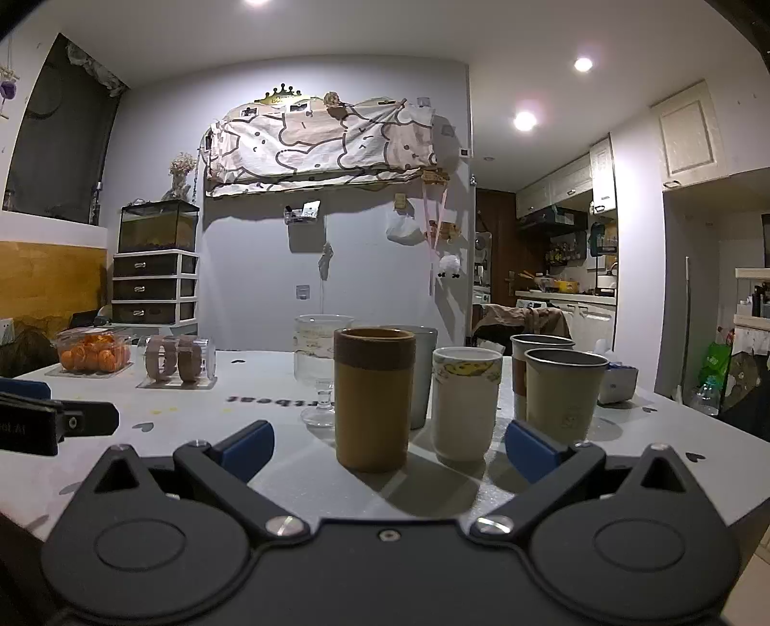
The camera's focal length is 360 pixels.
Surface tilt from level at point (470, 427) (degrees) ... 86
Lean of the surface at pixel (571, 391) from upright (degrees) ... 3
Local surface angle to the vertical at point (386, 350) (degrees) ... 4
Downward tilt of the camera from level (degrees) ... 6
